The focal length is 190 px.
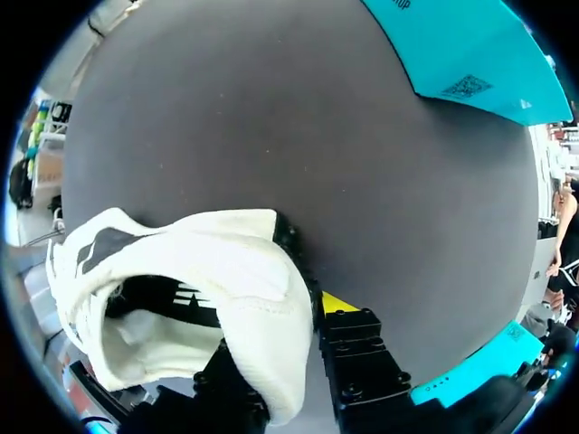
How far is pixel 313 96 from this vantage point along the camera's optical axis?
12.8 cm

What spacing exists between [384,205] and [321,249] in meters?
0.061

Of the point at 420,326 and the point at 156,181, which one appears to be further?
the point at 420,326

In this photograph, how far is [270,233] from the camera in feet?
0.395

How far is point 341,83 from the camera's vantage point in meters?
0.126

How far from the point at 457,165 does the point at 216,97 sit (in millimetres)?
232

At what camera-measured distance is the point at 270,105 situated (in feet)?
0.425

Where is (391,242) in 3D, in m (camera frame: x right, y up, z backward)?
(0.074, -0.017, -0.146)

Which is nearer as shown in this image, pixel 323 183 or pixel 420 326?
pixel 323 183

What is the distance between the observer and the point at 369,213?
143mm

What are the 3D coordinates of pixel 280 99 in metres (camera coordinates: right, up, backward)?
(-0.018, 0.099, -0.129)

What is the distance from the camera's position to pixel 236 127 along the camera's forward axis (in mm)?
132

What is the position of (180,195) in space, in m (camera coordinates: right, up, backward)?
(-0.107, 0.023, -0.141)

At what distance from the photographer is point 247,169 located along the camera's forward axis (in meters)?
0.138

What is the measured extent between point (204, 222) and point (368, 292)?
0.144 meters

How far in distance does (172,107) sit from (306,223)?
17.3 cm

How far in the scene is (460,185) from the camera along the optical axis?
0.450ft

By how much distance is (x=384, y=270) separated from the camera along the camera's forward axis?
0.493 ft

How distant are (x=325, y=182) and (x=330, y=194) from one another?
10mm

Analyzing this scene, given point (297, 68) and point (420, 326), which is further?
point (420, 326)

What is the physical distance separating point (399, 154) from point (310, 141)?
0.073 metres
